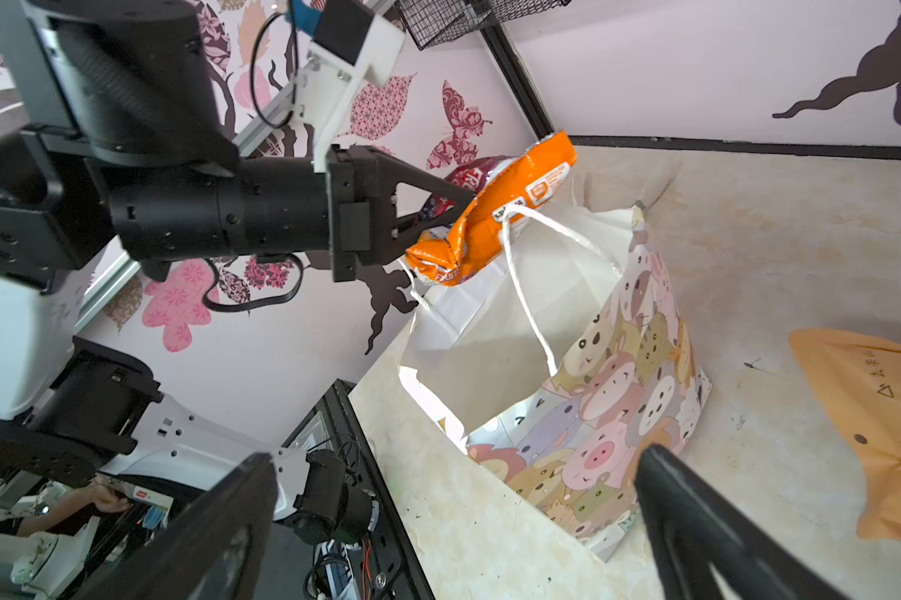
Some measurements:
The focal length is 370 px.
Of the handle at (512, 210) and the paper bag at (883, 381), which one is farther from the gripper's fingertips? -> The paper bag
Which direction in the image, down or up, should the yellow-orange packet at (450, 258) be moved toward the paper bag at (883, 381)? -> Down
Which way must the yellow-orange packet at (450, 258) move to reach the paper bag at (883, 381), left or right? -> Right
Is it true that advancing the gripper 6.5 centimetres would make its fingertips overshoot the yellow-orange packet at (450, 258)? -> No
